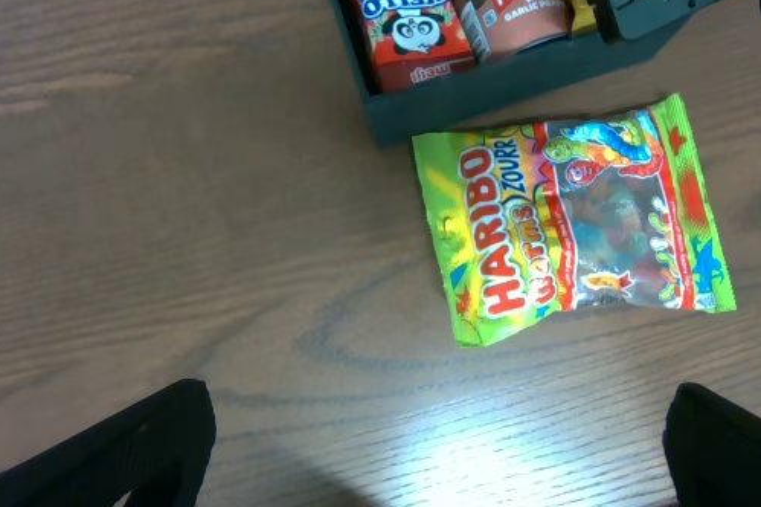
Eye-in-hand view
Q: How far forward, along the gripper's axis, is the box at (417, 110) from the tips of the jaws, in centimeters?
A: 22.1 cm
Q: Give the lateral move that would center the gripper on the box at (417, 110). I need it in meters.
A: left by 0.011 m
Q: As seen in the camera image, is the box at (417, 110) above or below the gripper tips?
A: above
